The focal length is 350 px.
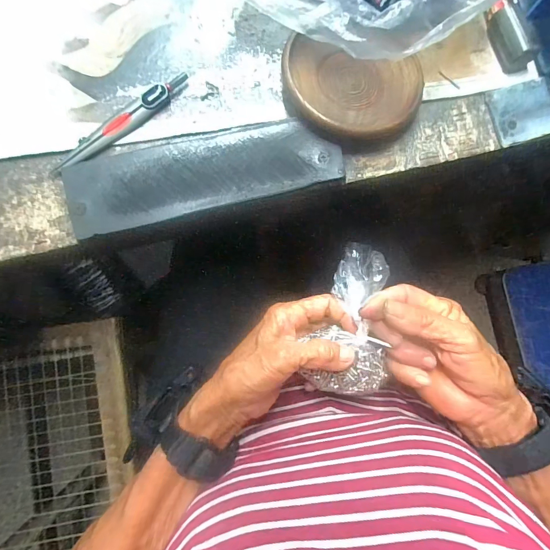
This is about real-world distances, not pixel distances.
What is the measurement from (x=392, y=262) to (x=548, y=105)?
0.751 metres

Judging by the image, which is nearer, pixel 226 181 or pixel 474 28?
pixel 226 181

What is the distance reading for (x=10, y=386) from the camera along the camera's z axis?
1.394 feet

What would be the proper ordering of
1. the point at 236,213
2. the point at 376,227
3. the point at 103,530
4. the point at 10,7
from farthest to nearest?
the point at 376,227 > the point at 236,213 > the point at 10,7 > the point at 103,530

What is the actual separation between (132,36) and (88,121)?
0.280 feet

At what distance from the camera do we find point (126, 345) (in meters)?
0.448

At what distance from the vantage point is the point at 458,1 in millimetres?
285

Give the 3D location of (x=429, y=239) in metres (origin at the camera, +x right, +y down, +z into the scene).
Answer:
(0.432, -0.099, 0.973)

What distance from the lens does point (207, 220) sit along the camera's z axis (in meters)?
0.524

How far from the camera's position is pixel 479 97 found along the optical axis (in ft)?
1.001

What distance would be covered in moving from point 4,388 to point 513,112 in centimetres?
61.5

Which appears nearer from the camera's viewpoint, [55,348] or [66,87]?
[66,87]

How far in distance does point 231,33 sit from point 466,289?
0.904m

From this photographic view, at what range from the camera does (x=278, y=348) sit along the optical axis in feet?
0.789

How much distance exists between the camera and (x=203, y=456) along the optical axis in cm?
24.3

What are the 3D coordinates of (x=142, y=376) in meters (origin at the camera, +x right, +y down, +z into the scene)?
(-0.173, 0.134, 0.462)

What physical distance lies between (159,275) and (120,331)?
0.290 feet

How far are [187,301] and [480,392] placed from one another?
39.5cm

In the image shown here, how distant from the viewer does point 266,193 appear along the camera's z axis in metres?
0.276

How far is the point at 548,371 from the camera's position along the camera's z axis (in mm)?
814

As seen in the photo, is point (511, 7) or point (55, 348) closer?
point (511, 7)

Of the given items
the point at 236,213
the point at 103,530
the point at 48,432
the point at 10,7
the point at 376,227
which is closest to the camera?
the point at 103,530

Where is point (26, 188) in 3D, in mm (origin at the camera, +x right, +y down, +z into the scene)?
(-196, -68, 279)
